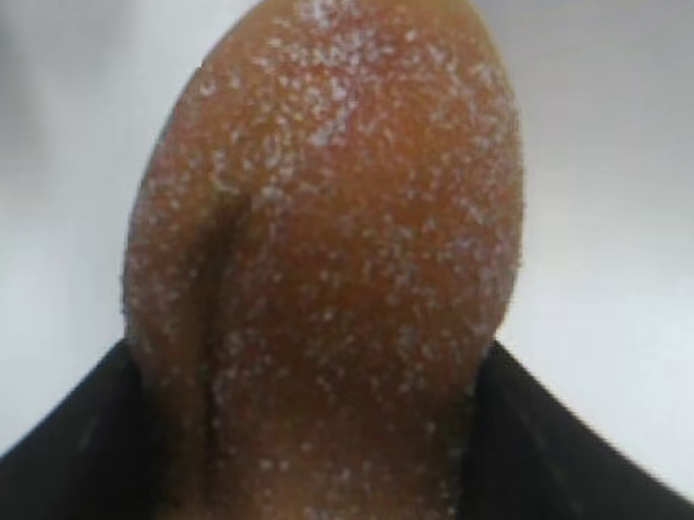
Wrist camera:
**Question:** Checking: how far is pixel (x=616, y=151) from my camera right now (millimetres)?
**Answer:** Maybe 167 millimetres.

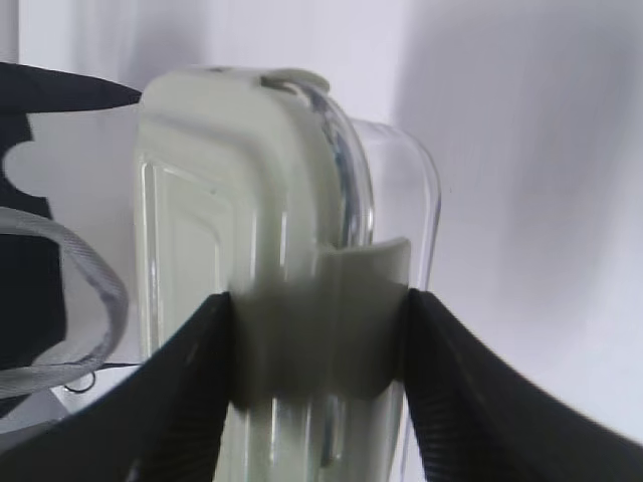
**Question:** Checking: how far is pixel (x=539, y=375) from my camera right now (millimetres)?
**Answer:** Maybe 223 millimetres.

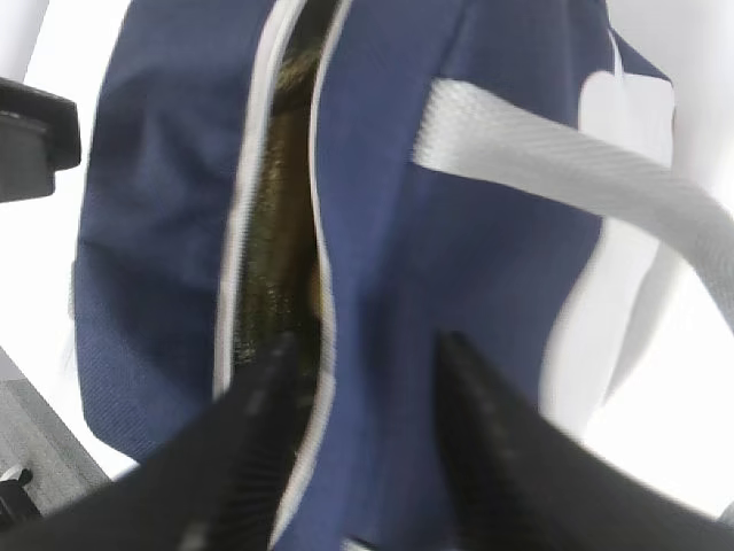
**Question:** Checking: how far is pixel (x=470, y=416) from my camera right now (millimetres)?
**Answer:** Maybe 91 millimetres.

